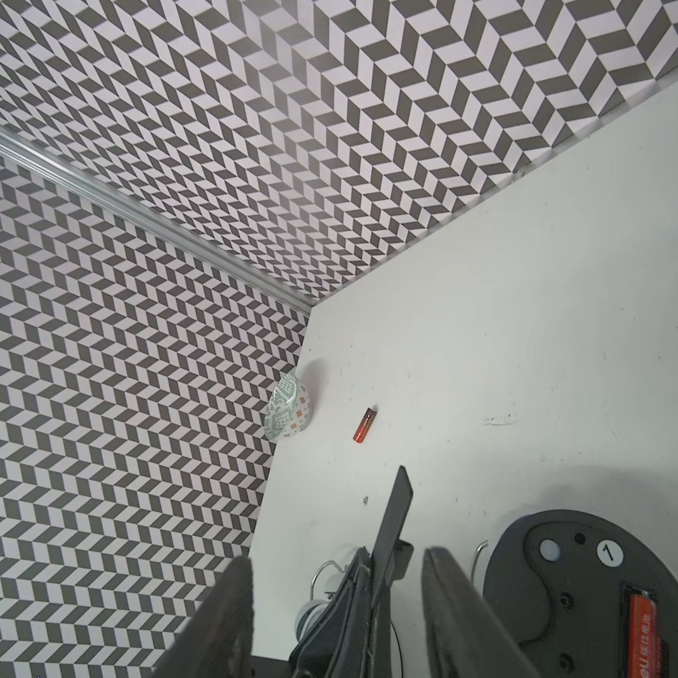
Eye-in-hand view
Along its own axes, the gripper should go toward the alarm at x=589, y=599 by 15.5 centimeters to the right and 12.2 centimeters down.
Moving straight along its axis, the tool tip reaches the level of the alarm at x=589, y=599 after 7.1 centimeters.
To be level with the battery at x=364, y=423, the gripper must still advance 35.1 centimeters.
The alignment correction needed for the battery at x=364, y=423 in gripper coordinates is 6.9 centimeters to the right and 21.6 centimeters down.
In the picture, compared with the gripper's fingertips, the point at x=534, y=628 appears lower.
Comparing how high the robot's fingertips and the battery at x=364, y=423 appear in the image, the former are lower.
